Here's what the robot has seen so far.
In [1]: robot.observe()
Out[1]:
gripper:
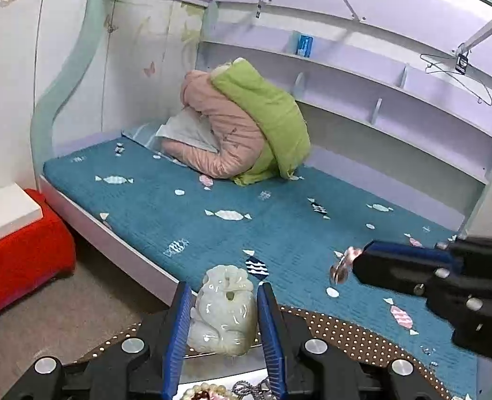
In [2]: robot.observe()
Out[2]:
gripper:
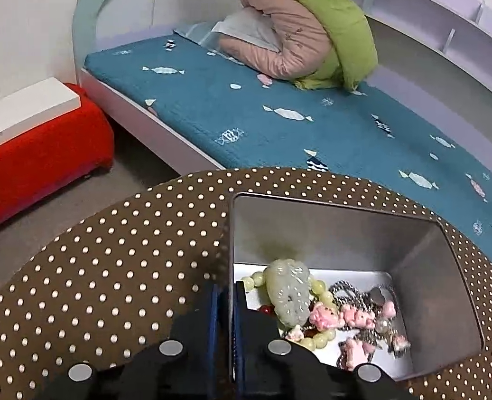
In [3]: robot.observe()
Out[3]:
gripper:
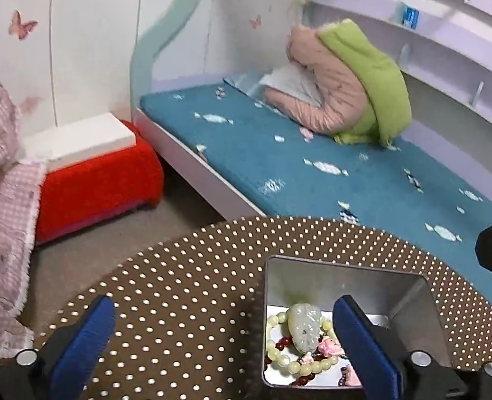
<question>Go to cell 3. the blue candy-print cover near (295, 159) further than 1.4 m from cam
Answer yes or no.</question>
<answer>No.</answer>
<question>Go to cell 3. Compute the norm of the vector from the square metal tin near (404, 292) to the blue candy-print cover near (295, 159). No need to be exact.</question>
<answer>The real-world distance between the square metal tin near (404, 292) and the blue candy-print cover near (295, 159) is approximately 0.9 m.</answer>
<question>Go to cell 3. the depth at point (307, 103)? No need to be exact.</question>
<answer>The distance between the lens and point (307, 103) is 1.3 m.</answer>
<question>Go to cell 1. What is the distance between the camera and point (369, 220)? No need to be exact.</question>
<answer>Point (369, 220) lies at roughly 1.3 m from the camera.</answer>
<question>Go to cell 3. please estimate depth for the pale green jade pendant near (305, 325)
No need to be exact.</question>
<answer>Along the camera's viewing axis, the pale green jade pendant near (305, 325) is 0.2 m out.</answer>
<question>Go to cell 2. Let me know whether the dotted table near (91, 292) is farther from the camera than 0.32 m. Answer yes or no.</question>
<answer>No.</answer>
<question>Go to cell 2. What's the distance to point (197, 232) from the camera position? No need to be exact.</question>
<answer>The camera is separated from point (197, 232) by 0.2 m.</answer>
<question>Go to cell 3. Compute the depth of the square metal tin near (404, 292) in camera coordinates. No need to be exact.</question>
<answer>Looking through the camera, the square metal tin near (404, 292) is about 0.2 m away.</answer>
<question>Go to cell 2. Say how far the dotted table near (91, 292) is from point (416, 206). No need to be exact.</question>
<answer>Measured in 3D, the distance from the dotted table near (91, 292) to point (416, 206) is 0.3 m.</answer>
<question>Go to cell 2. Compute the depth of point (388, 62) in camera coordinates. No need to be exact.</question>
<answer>The depth at point (388, 62) is 1.3 m.</answer>
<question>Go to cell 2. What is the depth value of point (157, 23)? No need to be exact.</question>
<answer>Looking through the camera, point (157, 23) is about 1.2 m away.</answer>
